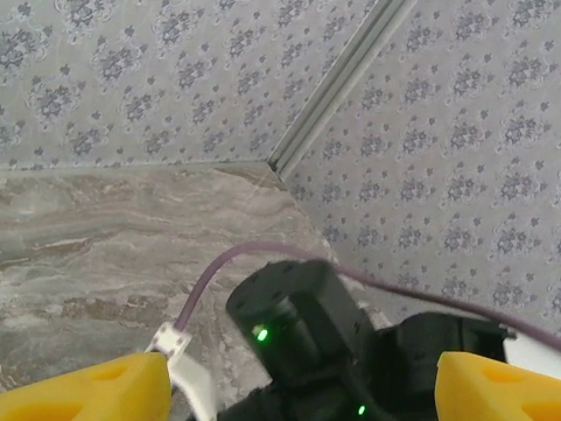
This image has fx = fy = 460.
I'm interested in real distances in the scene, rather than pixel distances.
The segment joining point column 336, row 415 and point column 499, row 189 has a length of 55.5cm.
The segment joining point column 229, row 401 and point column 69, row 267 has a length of 23.8cm.
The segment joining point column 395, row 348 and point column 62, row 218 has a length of 45.3cm.
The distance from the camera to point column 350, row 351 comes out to 26.5cm.
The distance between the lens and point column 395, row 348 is 28.9cm.
